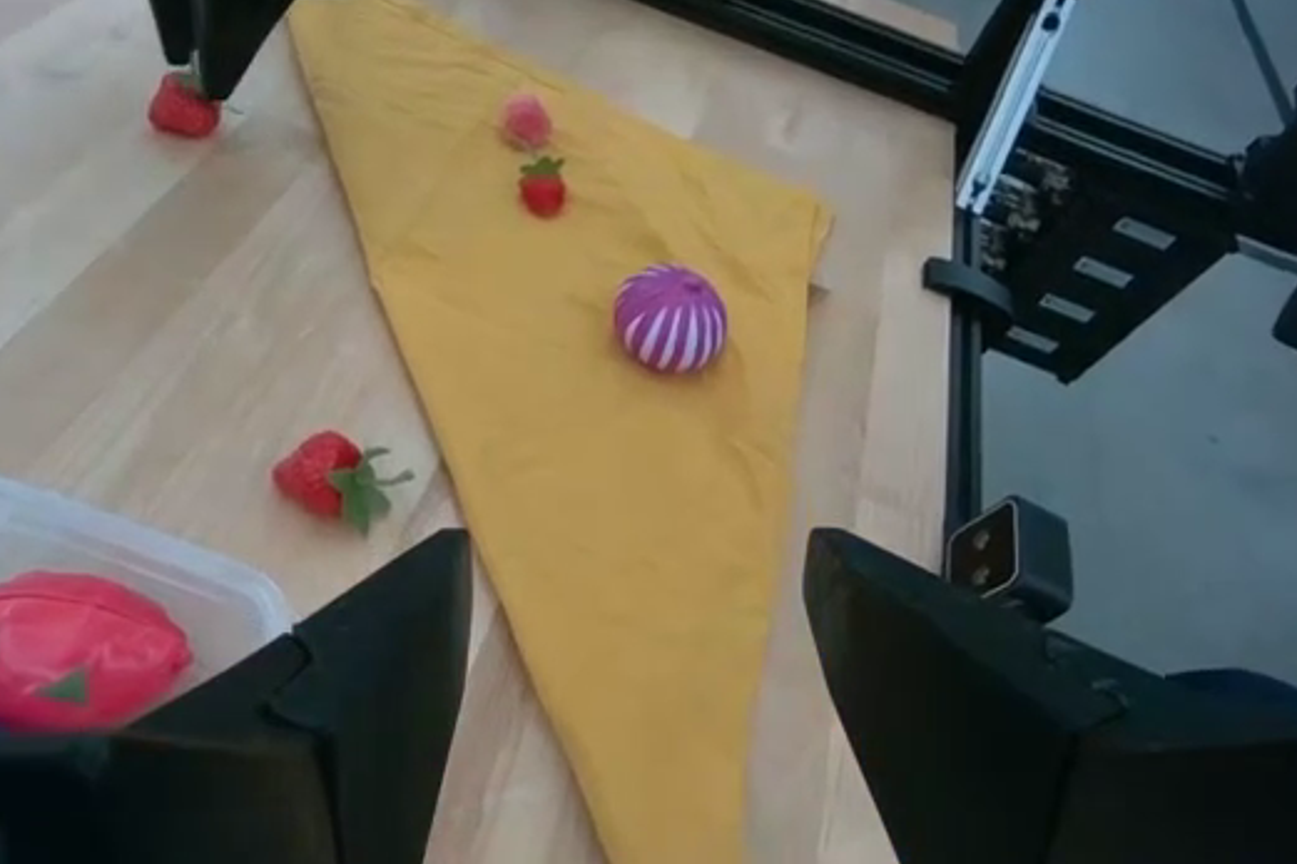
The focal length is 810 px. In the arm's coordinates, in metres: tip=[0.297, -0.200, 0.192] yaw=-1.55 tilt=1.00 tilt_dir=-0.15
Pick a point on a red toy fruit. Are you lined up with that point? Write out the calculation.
Red toy fruit: at (56, 651)
Spot straight below the gripper: (451, 827)
Error right in the picture ~ -0.122 m
Error up in the picture ~ 0.034 m
Picture right, in the arm's axes = (cos(yaw), sin(yaw)) = (cos(-1.55), sin(-1.55)) = (0.021, -1.000)
Picture up, in the arm's axes = (-sin(yaw), cos(yaw)) = (1.000, 0.021)
Move = error right * picture right + error up * picture up = -0.122 * (0.021, -1.000) + 0.034 * (1.000, 0.021) = (0.031, 0.123) m
New position = tip + move = (0.297, -0.200) + (0.031, 0.123) = (0.328, -0.077) m
Distance to move = sqrt(0.031**2 + 0.123**2) = 0.127 m
Lined up (within 0.02 m)? 0.127 >= 0.02, so no
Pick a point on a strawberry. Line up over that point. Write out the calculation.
Strawberry: at (327, 476)
Spot straight below the gripper: (451, 827)
Error right in the picture ~ -0.061 m
Error up in the picture ~ 0.115 m
Picture right, in the arm's axes = (cos(yaw), sin(yaw)) = (cos(-1.55), sin(-1.55)) = (0.021, -1.000)
Picture up, in the arm's axes = (-sin(yaw), cos(yaw)) = (1.000, 0.021)
Move = error right * picture right + error up * picture up = -0.061 * (0.021, -1.000) + 0.115 * (1.000, 0.021) = (0.114, 0.063) m
New position = tip + move = (0.297, -0.200) + (0.114, 0.063) = (0.411, -0.137) m
Distance to move = sqrt(0.114**2 + 0.063**2) = 0.130 m
Lined up to begin with (within 0.02 m)? 0.130 >= 0.02, so no
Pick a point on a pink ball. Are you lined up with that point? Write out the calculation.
Pink ball: at (670, 314)
Spot straight below the gripper: (451, 827)
Error right in the picture ~ 0.077 m
Error up in the picture ~ 0.214 m
Picture right, in the arm's axes = (cos(yaw), sin(yaw)) = (cos(-1.55), sin(-1.55)) = (0.021, -1.000)
Picture up, in the arm's axes = (-sin(yaw), cos(yaw)) = (1.000, 0.021)
Move = error right * picture right + error up * picture up = 0.077 * (0.021, -1.000) + 0.214 * (1.000, 0.021) = (0.216, -0.073) m
New position = tip + move = (0.297, -0.200) + (0.216, -0.073) = (0.513, -0.273) m
Distance to move = sqrt(0.216**2 + (-0.073)**2) = 0.228 m
Lined up (within 0.02 m)? 0.228 >= 0.02, so no
